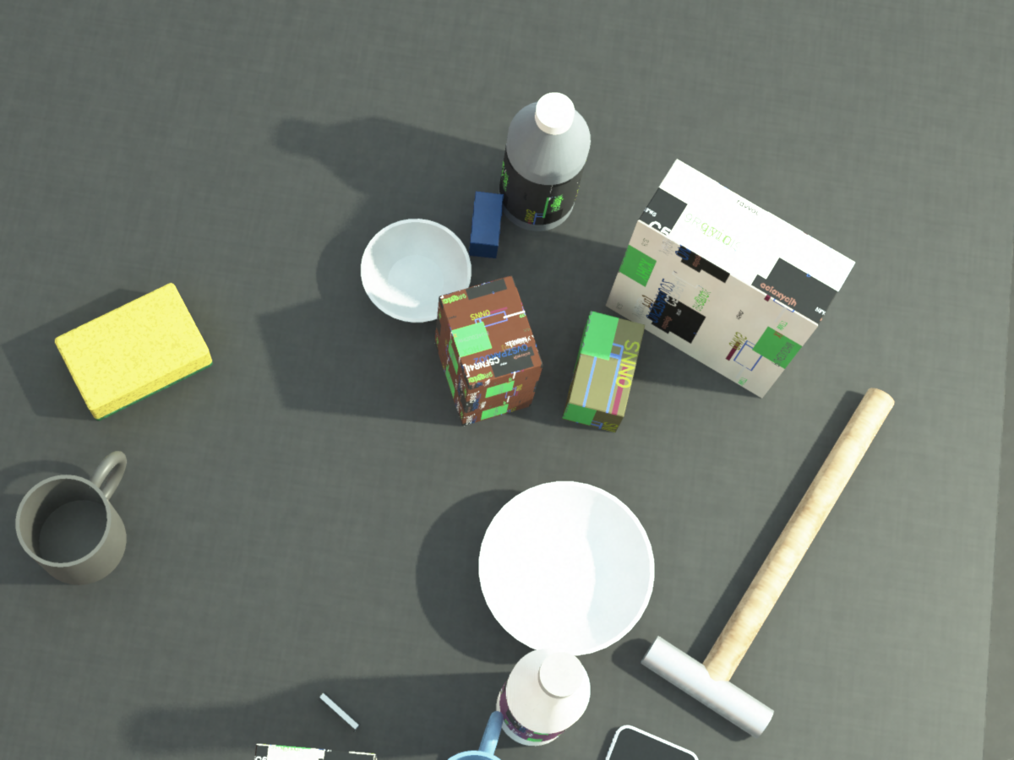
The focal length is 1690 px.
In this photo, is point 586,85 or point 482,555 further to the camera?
point 586,85

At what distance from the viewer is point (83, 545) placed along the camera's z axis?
4.515ft

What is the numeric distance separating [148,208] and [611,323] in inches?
16.34

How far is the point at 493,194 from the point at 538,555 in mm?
313

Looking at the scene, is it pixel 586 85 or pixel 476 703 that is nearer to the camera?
pixel 476 703

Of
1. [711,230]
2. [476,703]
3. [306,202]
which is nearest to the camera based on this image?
[711,230]

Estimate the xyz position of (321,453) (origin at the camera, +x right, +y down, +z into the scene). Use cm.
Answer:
(-15.5, 6.2, 141.6)

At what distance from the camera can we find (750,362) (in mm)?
1401

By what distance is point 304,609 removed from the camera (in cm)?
137.8

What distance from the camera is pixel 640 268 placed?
1.357 metres

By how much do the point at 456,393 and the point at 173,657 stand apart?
12.33 inches

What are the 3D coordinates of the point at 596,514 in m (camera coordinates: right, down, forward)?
(0.074, 0.111, 1.396)

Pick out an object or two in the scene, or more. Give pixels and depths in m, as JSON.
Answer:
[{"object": "box", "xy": [725, 279], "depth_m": 1.288}, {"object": "bowl", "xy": [414, 268], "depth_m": 1.465}]

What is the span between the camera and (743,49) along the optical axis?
5.093ft

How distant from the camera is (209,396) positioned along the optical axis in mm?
1424

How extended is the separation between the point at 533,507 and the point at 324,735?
0.249 metres

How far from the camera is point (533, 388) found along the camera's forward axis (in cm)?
138.7

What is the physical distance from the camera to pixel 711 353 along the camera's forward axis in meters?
1.430
